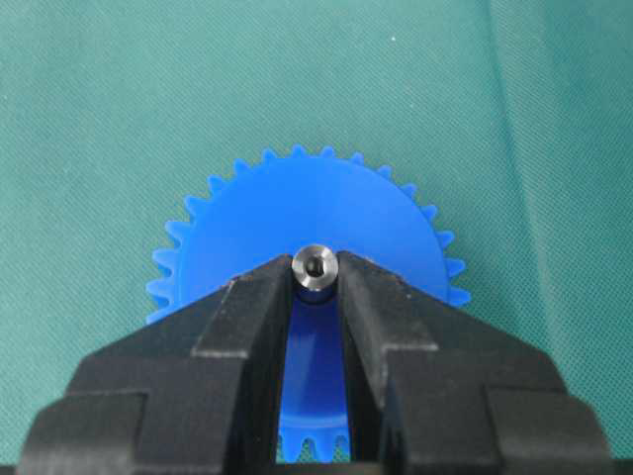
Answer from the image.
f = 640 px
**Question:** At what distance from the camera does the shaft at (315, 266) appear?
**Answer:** 6.1 inches.

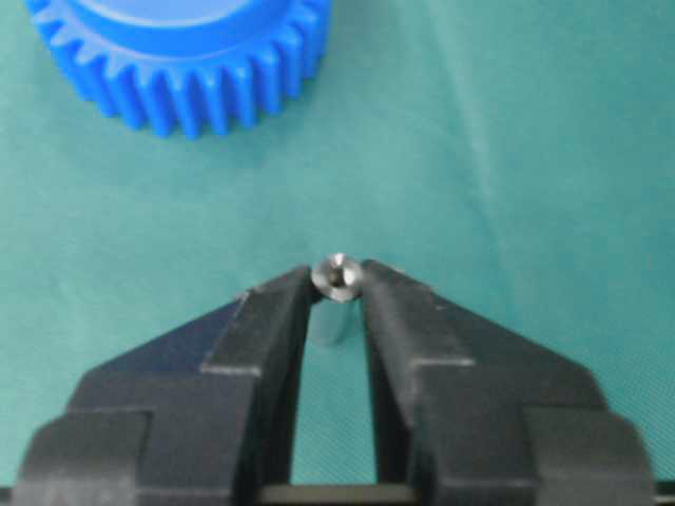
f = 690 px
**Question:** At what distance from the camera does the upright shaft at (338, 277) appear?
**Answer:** 5.5 inches.

